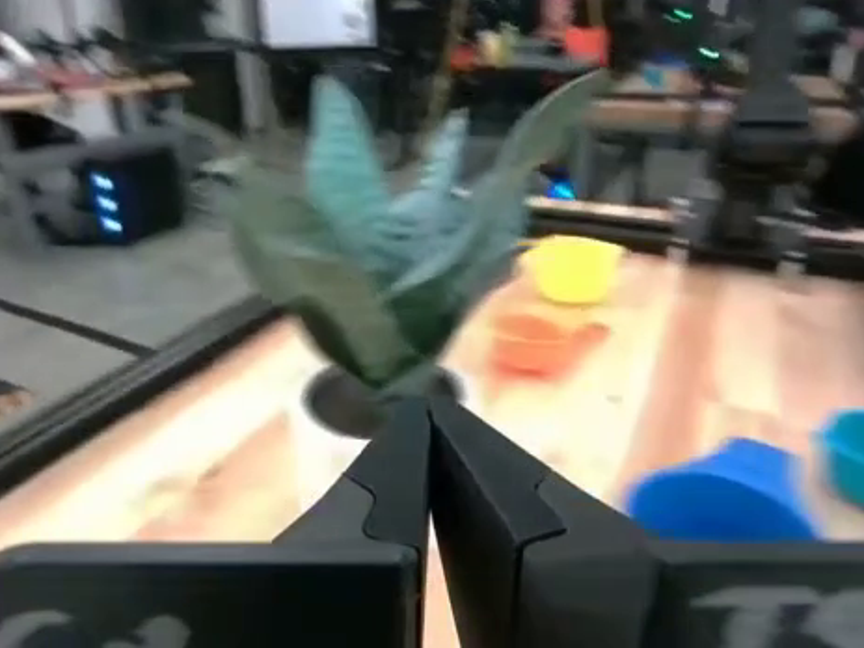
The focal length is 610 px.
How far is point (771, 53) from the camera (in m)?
0.606
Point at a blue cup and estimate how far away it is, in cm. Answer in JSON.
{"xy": [723, 499], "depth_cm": 28.7}
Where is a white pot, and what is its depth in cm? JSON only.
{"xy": [326, 451], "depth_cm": 29.1}
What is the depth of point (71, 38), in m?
3.211
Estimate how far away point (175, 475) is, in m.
0.376
